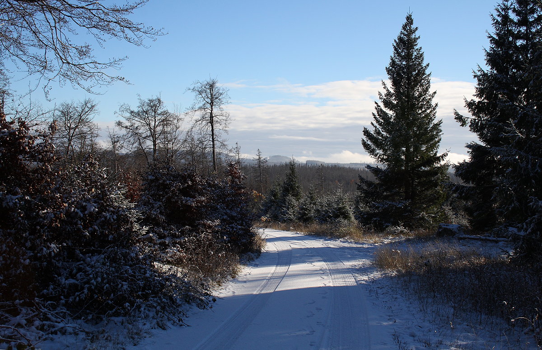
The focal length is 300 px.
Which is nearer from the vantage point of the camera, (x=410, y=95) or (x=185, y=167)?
(x=185, y=167)

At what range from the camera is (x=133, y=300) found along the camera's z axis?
5.18m

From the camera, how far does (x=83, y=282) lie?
4.82m

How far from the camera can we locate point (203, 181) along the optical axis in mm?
10328

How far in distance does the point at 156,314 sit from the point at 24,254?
2273mm

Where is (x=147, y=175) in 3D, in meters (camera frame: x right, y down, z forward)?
(-3.85, 0.02, 9.30)

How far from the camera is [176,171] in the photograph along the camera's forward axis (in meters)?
9.63

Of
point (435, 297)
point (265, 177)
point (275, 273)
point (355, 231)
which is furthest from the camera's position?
point (265, 177)

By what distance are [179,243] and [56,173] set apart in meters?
4.48

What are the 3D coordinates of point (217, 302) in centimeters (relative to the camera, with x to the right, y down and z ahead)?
(-119, 284, 664)

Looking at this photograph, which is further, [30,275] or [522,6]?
[522,6]

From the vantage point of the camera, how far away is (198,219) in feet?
32.9

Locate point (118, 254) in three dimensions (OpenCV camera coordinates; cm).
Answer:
(-282, 147, 552)

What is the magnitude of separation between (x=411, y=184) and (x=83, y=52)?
19.3m

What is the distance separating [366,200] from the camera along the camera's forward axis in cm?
2142

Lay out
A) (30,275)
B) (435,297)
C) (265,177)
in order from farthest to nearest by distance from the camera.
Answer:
(265,177), (435,297), (30,275)

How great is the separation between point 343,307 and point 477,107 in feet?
45.5

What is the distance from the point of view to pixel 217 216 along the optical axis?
38.4 ft

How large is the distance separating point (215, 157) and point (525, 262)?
2103 centimetres

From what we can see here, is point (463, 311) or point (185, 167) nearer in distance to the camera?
point (463, 311)

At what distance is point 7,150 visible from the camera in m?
4.61

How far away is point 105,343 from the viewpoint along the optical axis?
166 inches

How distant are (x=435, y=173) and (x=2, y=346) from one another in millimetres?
20990
